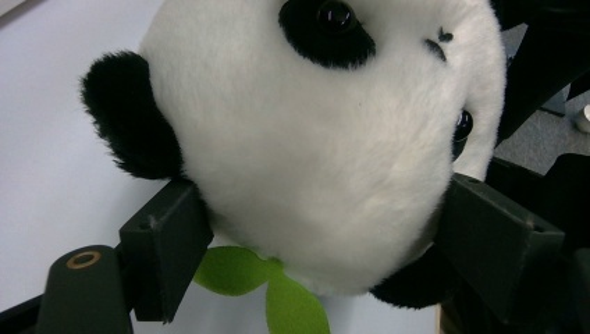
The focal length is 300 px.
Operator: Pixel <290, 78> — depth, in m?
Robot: 0.091 m.
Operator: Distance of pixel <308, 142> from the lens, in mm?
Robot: 94 mm.
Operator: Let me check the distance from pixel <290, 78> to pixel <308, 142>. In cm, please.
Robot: 2.0 cm.
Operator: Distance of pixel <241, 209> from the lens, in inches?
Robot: 3.7 in.
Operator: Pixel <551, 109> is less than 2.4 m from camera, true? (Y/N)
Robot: Y.
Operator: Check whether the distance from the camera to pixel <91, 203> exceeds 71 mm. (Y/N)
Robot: Y.
